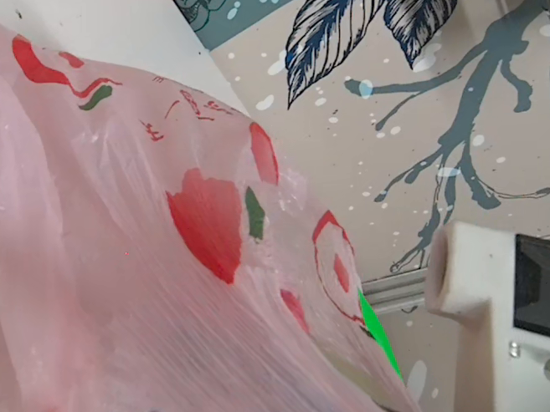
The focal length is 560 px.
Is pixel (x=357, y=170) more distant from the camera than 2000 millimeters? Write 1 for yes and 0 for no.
0

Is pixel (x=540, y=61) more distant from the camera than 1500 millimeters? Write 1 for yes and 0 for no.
0

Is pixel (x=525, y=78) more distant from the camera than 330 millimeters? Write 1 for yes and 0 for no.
1

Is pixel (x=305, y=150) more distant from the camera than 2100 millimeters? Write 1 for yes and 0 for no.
0

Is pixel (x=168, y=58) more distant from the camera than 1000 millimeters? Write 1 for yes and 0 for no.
0

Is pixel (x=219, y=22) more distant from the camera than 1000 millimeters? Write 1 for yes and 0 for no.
0

